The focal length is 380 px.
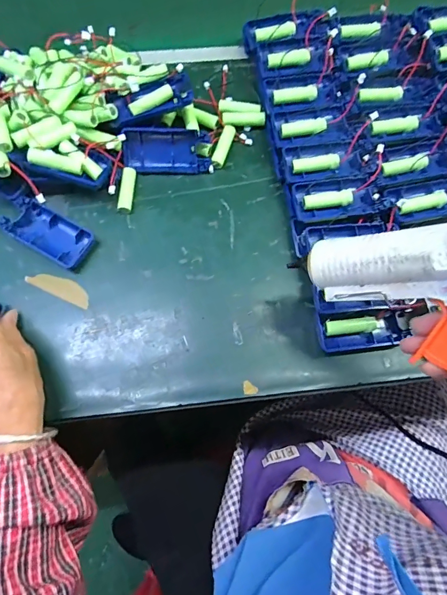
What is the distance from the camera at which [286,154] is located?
40.9 centimetres

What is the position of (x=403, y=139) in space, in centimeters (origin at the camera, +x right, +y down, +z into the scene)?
(19.9, -17.4, 42.0)

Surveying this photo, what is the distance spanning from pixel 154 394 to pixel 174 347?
0.155 feet

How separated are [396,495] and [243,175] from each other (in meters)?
0.43

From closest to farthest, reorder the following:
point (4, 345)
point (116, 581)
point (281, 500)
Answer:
point (4, 345), point (281, 500), point (116, 581)

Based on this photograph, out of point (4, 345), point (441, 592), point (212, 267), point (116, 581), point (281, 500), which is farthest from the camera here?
point (116, 581)

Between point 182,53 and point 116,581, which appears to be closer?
point 182,53

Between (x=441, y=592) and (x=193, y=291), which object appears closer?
(x=441, y=592)

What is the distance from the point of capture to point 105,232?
15.95 inches

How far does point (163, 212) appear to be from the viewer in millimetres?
412

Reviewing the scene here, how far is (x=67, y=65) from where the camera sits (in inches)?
15.45

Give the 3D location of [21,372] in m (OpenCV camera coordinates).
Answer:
(-0.161, 0.060, 0.303)

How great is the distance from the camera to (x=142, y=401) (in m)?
0.35

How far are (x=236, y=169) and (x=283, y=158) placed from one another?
56mm

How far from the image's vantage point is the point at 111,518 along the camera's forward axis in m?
0.95

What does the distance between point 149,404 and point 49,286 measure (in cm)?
15.8

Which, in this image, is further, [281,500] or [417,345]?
[281,500]

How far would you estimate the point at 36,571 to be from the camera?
275mm

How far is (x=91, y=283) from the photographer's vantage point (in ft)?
1.28

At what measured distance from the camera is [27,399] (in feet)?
0.98

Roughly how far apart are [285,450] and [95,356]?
0.33 m

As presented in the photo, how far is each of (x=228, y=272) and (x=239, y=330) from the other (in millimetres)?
62

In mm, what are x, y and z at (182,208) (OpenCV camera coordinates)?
(-44, -97, 414)
